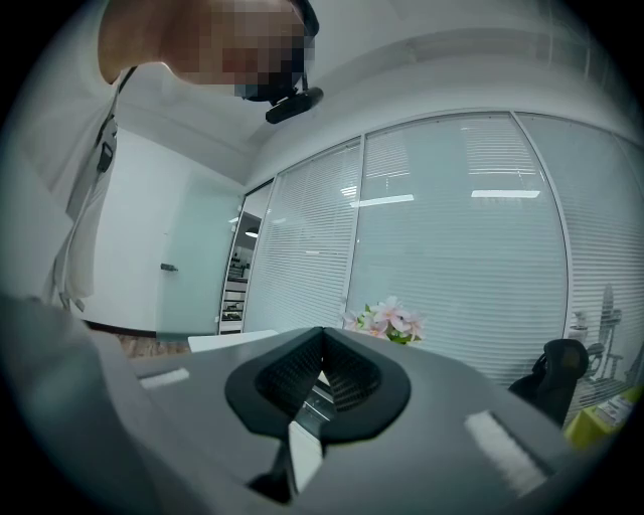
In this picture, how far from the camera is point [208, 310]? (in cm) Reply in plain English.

In camera coordinates, point [208, 310] has a depth of 189.1 centimeters.

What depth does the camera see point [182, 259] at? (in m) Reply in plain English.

Point [182, 259] is at a depth of 1.653 meters.

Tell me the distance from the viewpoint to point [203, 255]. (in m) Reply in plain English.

Point [203, 255] sits 1.875 meters from the camera.

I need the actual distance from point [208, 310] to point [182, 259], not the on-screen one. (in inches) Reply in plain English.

Taking depth into account, point [208, 310] and point [182, 259] are 33.1 inches apart.

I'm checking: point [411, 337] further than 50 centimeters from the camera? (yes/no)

no

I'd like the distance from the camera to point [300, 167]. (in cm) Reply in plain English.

From the lens, point [300, 167] is about 147.6 centimeters away.

